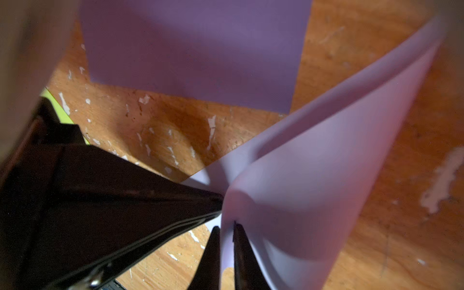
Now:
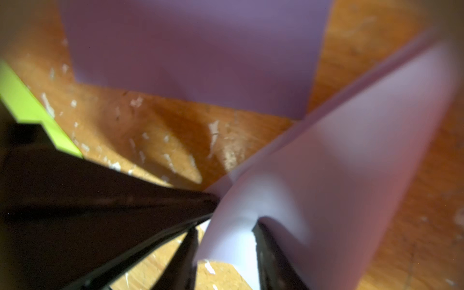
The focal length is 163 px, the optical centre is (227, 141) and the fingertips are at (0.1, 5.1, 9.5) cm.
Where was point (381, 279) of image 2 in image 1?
[362, 260]
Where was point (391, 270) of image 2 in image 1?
[370, 252]
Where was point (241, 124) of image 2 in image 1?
[235, 119]
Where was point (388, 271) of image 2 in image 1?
[367, 253]
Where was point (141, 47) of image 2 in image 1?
[150, 53]
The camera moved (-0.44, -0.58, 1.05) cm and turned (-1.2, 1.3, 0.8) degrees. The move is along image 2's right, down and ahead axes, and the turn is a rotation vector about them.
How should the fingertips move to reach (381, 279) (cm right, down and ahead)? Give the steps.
Same point in image 1: (362, 260)
Lens distortion: small
Without the rotation = (362, 260) rotated by (1.2, -1.3, -0.8) degrees = (356, 251)
Disparity in y = 251 - 279 = -28 px
Pixels from centre = 251 - 141 = 110 px
Depth = (focal length * move down - pixels from centre * move ahead) / disparity = (163 * (-0.58) - 110 * 1.05) / (-28) = (-94.54 - 115.5) / (-28) = -210.04 / (-28) = 7.5 cm
Right of the camera ~ 7.2 cm
Down from the camera ~ 5.9 cm
Offset = (right, down, depth) - fingertips = (7.2, 5.9, 7.5) - (0.1, 5.1, 9.5) = (7.1, 0.8, -2.0) cm
Between the fingers? no
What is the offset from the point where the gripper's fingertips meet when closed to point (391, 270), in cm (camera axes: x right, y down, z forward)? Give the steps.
Same point in image 1: (370, 252)
Lens distortion: small
Without the rotation = (370, 252) rotated by (1.2, -1.3, -0.8) degrees = (363, 243)
Disparity in x = 363 - 391 = -28 px
Pixels from centre = 363 - 227 = 136 px
Depth = (focal length * move right - pixels from centre * move ahead) / disparity = (163 * (-0.44) - 136 * 1.05) / (-28) = (-71.72 - 142.8) / (-28) = -214.52 / (-28) = 7.7 cm
Right of the camera ~ 7.8 cm
Down from the camera ~ 5.7 cm
Offset = (right, down, depth) - fingertips = (7.8, 5.7, 7.7) - (0.1, 5.1, 9.5) = (7.7, 0.6, -1.8) cm
Between the fingers? no
